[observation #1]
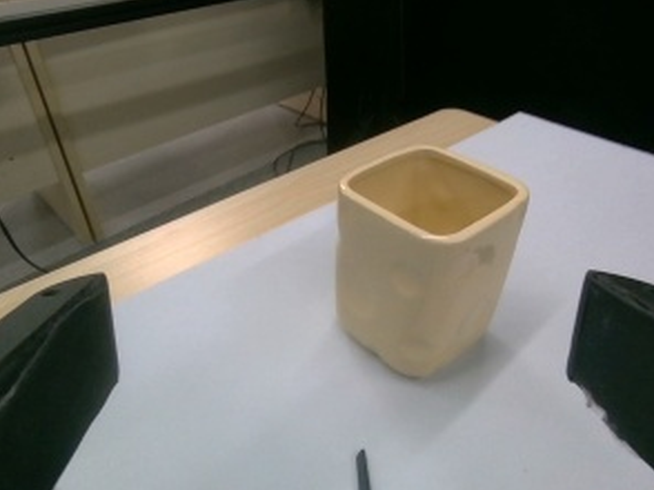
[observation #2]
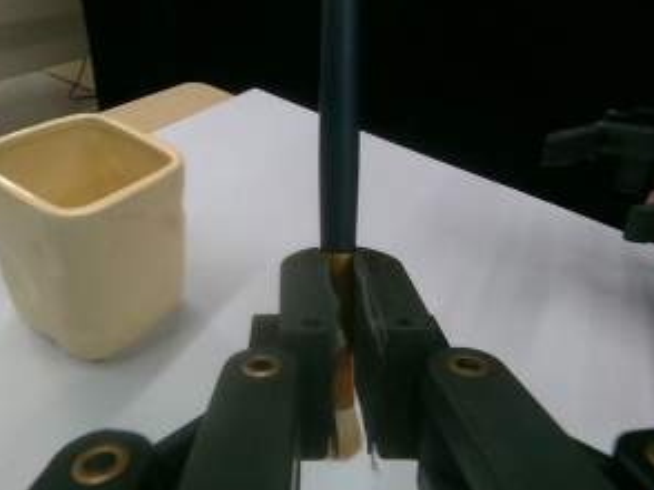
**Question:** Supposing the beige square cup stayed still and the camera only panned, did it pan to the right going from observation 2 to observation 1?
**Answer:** no

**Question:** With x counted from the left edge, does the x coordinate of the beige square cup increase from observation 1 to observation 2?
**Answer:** no

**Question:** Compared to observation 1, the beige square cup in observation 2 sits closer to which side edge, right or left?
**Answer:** left

